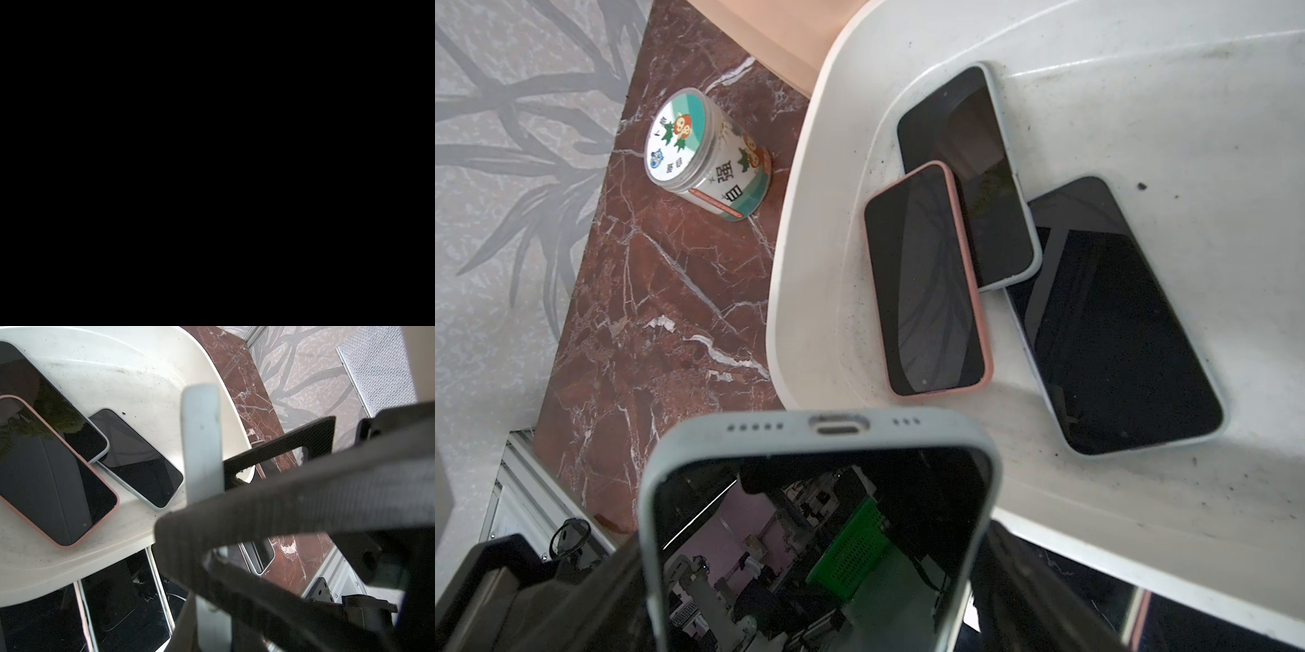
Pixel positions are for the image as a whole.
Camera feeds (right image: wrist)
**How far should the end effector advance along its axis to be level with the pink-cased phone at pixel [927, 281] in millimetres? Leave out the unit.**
182

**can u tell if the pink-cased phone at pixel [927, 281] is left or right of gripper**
right

